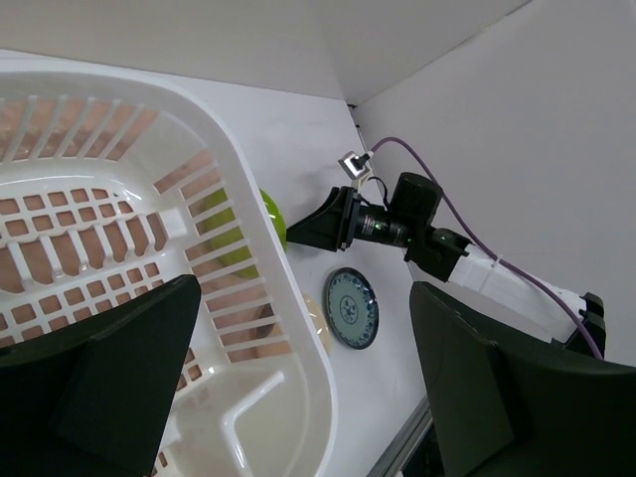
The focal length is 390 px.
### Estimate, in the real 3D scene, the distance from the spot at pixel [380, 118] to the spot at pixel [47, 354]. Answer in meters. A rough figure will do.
approx. 1.00 meters

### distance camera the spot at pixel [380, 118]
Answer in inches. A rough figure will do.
approx. 39 inches

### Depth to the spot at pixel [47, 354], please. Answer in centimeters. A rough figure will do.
approx. 7 centimeters

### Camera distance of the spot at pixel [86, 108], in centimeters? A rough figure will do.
approx. 33 centimeters

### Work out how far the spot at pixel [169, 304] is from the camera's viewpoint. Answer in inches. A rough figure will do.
approx. 5 inches

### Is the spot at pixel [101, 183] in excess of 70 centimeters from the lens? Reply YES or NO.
NO

